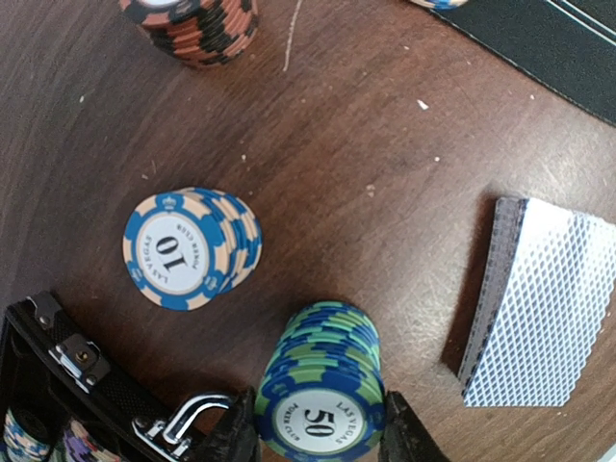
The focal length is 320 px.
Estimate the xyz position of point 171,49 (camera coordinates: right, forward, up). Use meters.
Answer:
(-0.050, 0.091, 0.066)

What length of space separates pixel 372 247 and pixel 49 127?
168 millimetres

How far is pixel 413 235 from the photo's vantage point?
121mm

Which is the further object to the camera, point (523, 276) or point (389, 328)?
point (389, 328)

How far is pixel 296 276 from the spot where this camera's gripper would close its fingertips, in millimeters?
52

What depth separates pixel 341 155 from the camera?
0.12 metres

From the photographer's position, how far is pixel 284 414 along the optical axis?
0.270ft

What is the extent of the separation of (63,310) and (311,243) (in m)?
0.14

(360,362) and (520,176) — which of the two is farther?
(520,176)

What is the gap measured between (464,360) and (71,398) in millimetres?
179

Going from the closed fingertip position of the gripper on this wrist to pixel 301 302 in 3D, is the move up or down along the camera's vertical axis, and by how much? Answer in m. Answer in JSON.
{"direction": "up", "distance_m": 0.028}

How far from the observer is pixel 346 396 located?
0.08 metres

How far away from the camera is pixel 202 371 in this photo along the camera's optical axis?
0.14m

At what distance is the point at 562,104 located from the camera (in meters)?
0.11

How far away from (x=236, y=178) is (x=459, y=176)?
87mm

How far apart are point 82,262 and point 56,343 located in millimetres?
43

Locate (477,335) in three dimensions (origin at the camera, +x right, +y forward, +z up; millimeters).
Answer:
(66, 118, -39)

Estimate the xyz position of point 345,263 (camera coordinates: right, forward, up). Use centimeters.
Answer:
(1.1, 12.5, -0.9)

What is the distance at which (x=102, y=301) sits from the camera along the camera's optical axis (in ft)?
0.44

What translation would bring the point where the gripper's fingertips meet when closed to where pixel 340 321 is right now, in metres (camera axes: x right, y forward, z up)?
(0.007, 0.016, 0.025)

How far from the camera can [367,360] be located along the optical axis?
0.309 feet

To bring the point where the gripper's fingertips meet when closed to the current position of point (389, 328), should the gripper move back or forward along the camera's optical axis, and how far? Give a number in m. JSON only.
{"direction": "forward", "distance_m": 0.036}

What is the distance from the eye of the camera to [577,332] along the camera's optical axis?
0.346 feet
